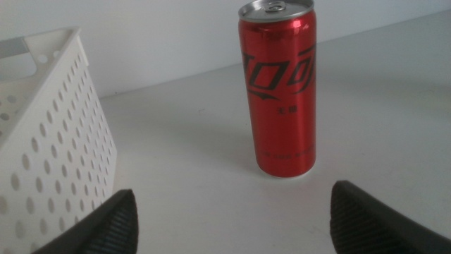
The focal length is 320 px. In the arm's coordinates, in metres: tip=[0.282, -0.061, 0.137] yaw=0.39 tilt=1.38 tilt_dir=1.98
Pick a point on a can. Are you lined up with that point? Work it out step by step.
Can: at (277, 22)
Spot straight below the gripper: below the image
Error right in the image ≈ 0.035 m
Error up in the image ≈ 0.123 m
Image right, in the arm's axes = (cos(yaw), sin(yaw)) = (cos(0.39), sin(0.39)) = (0.925, 0.380)
Image up, in the arm's axes = (-sin(yaw), cos(yaw)) = (-0.380, 0.925)
Move = error right × image right + error up × image up = 0.035 × (0.925, 0.380) + 0.123 × (-0.380, 0.925) = (-0.014, 0.127) m
Goal = tip + move = (0.282, -0.061) + (-0.014, 0.127) = (0.268, 0.066) m
Distance to move = √((-0.014)² + 0.127²) = 0.128 m
Lined up (within 0.02 m)? 0.128 ≥ 0.02, so no
